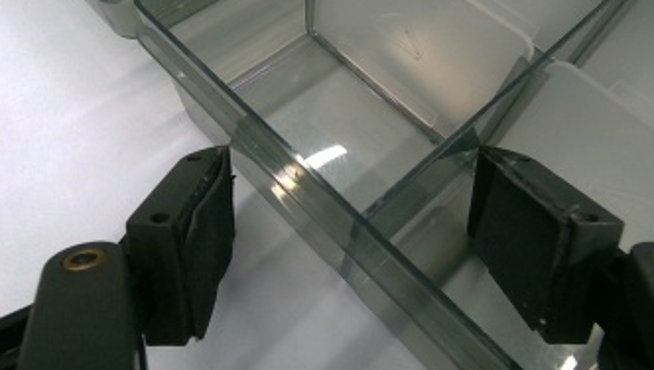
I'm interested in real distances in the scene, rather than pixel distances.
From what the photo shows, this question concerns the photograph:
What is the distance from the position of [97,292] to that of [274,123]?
7.5 cm

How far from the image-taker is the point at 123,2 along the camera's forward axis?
0.301ft

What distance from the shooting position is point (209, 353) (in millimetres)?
94

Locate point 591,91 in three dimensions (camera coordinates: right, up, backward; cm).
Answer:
(4.7, 1.7, -7.5)

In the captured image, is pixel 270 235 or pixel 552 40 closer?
pixel 270 235

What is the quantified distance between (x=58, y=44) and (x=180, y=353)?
10.2 cm

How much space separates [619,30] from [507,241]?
0.248ft

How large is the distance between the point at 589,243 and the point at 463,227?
4.7 cm

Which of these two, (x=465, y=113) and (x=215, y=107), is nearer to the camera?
(x=215, y=107)

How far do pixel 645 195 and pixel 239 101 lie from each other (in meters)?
0.077

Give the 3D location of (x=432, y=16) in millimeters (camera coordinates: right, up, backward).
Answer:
(23, 37, -92)

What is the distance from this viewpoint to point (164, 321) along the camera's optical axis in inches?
2.63

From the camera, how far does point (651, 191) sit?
0.257 feet

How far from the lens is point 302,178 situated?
0.228ft

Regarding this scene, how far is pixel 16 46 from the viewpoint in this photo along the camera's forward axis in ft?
0.425

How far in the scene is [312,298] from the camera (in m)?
0.100

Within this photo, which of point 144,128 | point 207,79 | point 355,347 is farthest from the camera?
point 144,128

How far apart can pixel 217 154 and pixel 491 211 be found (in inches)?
2.15

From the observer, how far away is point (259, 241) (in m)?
0.106

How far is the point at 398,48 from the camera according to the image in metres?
0.107

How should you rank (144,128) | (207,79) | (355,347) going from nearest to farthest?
(207,79), (355,347), (144,128)

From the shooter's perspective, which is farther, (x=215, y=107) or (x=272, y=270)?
(x=272, y=270)

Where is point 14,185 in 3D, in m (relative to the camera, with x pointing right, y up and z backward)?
(-0.080, 0.000, -0.109)
